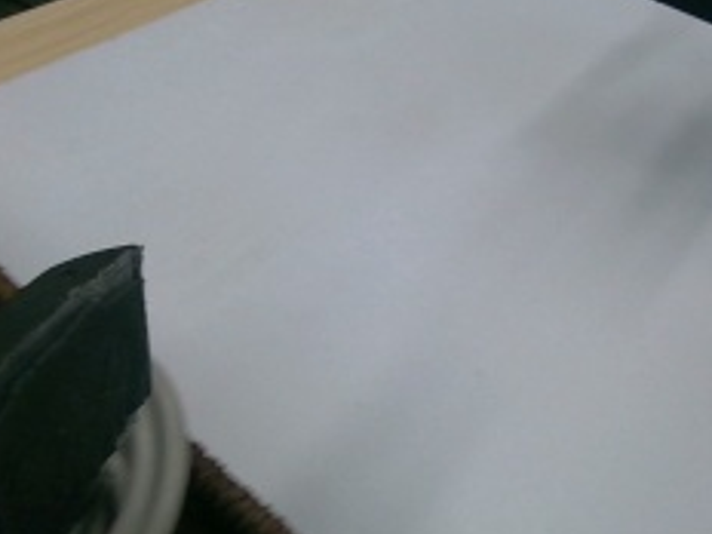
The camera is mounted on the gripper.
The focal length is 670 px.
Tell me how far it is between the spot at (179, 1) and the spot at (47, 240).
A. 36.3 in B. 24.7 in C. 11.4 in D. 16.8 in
C. 11.4 in
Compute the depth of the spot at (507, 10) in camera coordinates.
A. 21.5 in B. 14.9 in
A. 21.5 in
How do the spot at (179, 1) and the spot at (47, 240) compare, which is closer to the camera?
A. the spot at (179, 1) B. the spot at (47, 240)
B. the spot at (47, 240)
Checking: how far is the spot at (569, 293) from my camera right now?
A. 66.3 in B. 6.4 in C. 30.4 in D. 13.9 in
D. 13.9 in
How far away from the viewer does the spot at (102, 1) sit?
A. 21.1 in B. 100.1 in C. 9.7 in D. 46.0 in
A. 21.1 in
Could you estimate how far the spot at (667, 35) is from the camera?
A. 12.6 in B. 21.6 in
B. 21.6 in
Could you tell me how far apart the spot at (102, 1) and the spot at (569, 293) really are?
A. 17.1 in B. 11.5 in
A. 17.1 in
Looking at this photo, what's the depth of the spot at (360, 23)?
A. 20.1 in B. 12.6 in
A. 20.1 in
